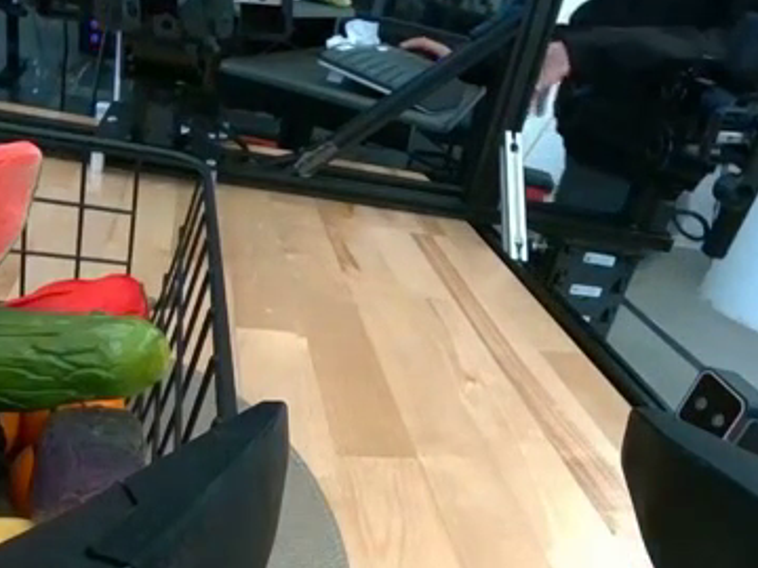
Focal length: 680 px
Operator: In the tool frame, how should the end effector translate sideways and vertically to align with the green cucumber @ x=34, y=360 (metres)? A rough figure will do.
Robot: 0.14 to the left, 0.05 down
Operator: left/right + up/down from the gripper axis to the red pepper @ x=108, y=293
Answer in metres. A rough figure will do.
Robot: 0.16 to the left, 0.05 down
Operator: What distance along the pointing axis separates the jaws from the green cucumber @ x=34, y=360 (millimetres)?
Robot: 133
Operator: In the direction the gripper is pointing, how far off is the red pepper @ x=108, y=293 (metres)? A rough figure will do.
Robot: 0.23
